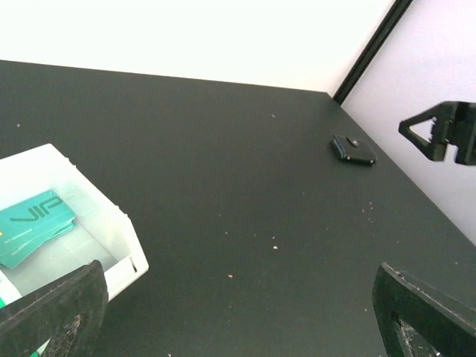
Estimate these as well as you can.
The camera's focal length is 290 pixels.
Depth-wise, along the approach, the green card lies in front of the fingers by 204 mm.
The lateral shift required before the jaws line up with the green card is 240 mm left.
